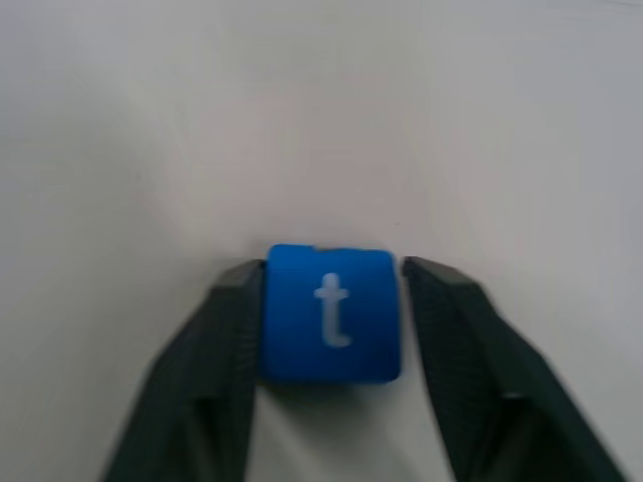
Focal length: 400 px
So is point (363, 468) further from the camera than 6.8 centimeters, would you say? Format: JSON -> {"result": true}
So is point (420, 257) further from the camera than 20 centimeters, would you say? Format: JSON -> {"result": false}
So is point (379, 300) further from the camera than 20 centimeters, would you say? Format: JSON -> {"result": false}
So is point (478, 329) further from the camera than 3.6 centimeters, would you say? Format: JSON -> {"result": true}
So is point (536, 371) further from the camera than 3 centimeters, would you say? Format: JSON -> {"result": true}
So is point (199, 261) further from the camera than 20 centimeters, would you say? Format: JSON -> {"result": false}
